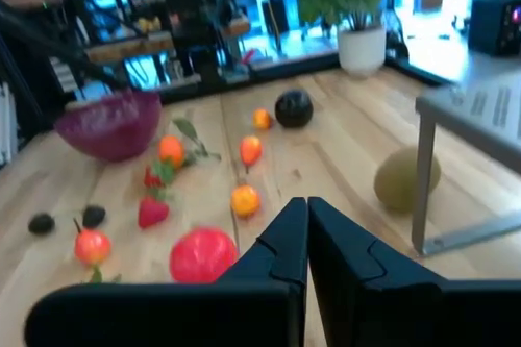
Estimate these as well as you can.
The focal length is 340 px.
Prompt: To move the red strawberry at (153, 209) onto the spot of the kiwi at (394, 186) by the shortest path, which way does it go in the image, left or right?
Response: right

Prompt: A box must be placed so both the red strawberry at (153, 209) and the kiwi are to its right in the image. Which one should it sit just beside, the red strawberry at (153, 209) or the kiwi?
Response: the red strawberry

